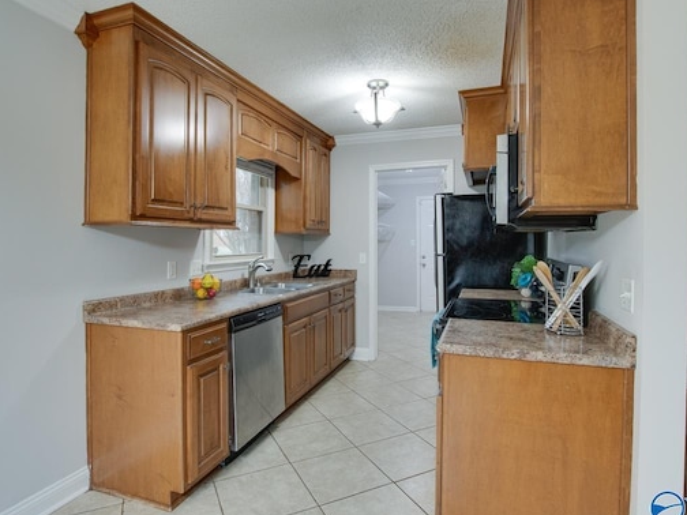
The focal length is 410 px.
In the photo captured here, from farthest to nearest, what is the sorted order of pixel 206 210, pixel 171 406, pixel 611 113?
pixel 206 210, pixel 171 406, pixel 611 113

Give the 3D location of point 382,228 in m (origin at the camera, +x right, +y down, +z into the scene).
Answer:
(0.74, -0.56, 7.66)

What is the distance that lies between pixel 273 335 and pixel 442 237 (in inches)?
68.4

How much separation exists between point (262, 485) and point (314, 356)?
4.30ft

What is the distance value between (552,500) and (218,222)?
2.29 meters

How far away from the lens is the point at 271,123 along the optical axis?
133 inches

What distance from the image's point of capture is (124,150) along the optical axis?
2.04 m

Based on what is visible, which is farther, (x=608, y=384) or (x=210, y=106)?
(x=210, y=106)

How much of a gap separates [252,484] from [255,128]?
2.41 metres

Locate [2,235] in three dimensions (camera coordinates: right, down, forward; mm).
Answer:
(-1506, -101, 1797)

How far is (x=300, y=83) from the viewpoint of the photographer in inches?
116

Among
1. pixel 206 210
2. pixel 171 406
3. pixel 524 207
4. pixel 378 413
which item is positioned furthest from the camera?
pixel 378 413

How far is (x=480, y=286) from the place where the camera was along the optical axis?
3400mm

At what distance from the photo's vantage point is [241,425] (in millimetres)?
2398

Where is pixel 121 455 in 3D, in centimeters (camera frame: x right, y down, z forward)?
(-113, 101, 211)

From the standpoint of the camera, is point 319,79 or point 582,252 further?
point 319,79

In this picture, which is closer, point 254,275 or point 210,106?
point 210,106

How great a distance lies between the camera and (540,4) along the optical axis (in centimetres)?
136

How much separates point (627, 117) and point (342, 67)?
183cm

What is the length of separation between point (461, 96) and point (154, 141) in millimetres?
2106

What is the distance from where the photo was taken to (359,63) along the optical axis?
2590 millimetres

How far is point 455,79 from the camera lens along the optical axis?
2863 mm

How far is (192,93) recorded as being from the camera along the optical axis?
7.95 feet
